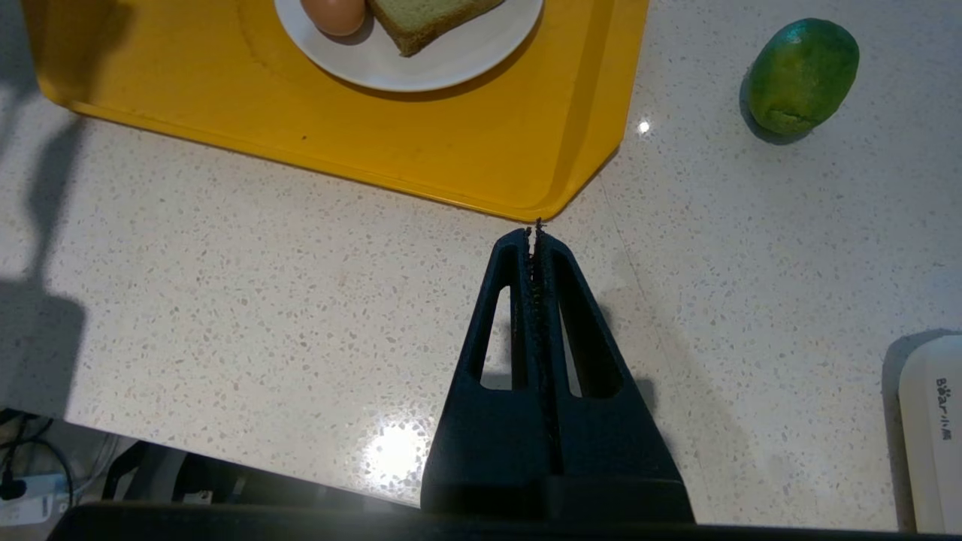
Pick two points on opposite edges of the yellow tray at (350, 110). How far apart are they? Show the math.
Physical span ~ 37.0 cm
Opposite edges: (73, 110), (627, 110)
Apparent span = 627 - 73 = 554 px
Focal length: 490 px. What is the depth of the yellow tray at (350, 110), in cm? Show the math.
Distance from the camera = focal length * physical span / apparent span = 490 * 37.0 / 554 = 32.7 cm
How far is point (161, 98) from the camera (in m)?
0.346
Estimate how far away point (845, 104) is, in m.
0.358
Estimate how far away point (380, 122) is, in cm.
34.2
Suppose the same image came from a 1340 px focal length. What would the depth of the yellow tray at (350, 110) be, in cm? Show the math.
Distance from the camera = focal length * physical span / apparent span = 1340 * 37.0 / 554 = 89.5 cm
